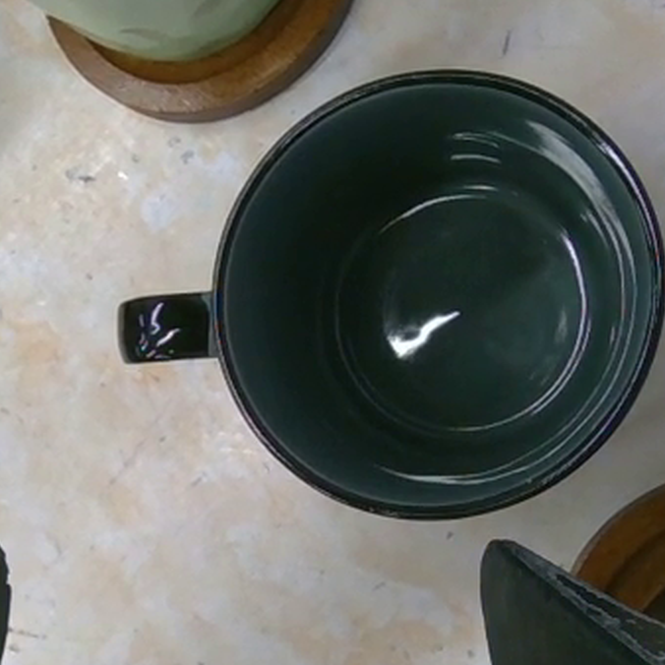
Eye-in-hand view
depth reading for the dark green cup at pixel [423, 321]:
25.2 cm
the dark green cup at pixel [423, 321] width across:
8.9 cm
